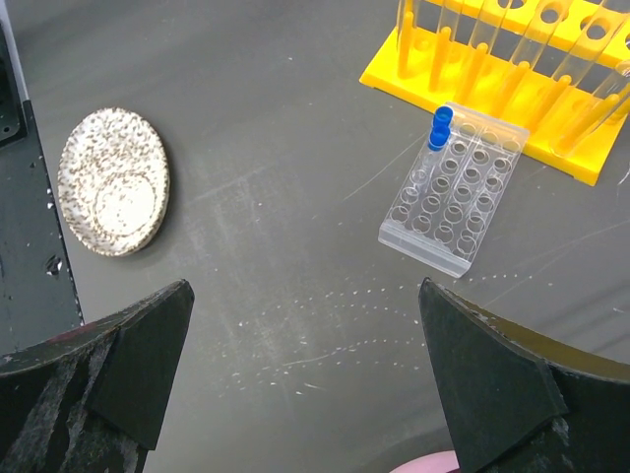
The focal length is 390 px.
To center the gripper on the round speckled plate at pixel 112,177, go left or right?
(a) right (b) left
(b) left
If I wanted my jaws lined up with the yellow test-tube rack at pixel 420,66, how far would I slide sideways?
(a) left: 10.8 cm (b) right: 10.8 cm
(b) right: 10.8 cm
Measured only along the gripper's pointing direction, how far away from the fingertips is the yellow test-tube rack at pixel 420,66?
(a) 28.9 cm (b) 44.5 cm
(a) 28.9 cm
